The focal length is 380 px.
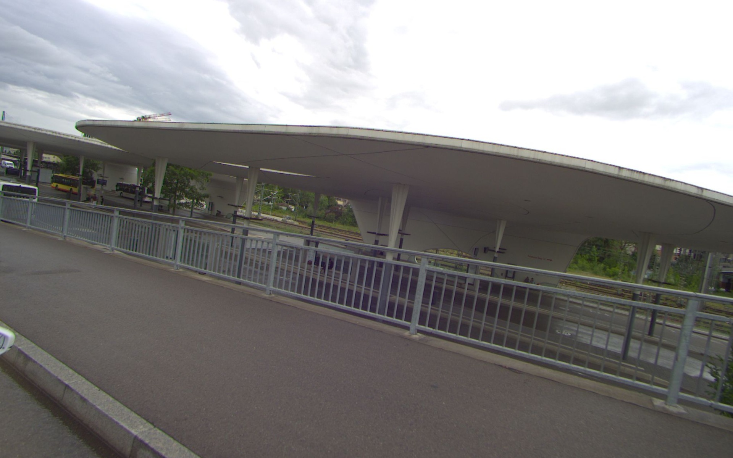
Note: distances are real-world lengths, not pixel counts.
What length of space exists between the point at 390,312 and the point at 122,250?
16.3 meters

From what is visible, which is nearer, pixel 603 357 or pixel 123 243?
pixel 123 243

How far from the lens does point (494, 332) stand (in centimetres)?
2183

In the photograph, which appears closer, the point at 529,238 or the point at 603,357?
the point at 603,357

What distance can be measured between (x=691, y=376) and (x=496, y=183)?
54.5ft

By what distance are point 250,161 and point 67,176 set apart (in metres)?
72.9

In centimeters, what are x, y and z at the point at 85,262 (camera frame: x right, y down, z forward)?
(-536, 42, 715)

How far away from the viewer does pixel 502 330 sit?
2191 cm

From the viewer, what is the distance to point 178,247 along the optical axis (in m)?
7.14

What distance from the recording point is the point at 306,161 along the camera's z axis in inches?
590

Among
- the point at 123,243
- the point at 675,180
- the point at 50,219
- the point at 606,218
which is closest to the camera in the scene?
the point at 123,243

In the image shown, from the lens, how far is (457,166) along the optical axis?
460 inches

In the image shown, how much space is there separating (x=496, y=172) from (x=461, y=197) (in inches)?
234

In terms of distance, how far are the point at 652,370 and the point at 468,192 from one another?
1395 centimetres

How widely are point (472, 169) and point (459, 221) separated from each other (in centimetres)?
3516

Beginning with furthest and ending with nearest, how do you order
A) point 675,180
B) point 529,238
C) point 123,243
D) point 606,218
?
point 529,238, point 606,218, point 675,180, point 123,243

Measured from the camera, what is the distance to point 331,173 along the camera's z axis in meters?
16.4

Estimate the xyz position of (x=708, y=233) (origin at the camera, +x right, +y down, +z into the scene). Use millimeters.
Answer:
(14236, -224, 15744)

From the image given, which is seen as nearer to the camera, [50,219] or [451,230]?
[50,219]

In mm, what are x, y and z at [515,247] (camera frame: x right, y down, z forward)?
(16728, 900, 42857)

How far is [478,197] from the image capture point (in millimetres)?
16121

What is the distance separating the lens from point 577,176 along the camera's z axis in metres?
11.0

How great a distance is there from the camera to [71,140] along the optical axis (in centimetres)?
3360
